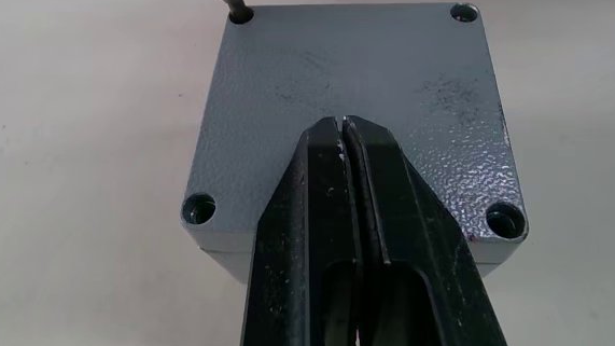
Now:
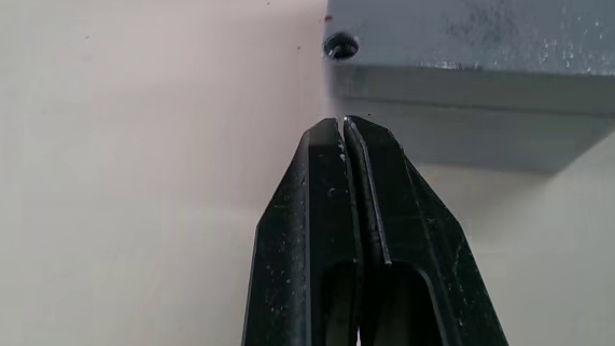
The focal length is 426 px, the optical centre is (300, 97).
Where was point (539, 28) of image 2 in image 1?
hidden
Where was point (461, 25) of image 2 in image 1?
hidden
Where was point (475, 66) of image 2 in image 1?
hidden
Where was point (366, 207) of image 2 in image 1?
on the gripper
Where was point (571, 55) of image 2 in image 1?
hidden
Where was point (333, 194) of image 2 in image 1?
on the gripper
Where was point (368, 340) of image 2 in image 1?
on the gripper
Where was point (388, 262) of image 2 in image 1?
on the gripper
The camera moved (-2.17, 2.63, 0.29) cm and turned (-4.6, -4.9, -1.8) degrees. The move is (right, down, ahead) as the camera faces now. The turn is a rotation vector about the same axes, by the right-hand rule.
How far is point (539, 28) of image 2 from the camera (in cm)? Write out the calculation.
In image 1: hidden, so can't triangulate
Depth ≈ 9.3 cm
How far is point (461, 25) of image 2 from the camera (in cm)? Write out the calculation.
In image 1: hidden, so can't triangulate
Depth ≈ 9.6 cm
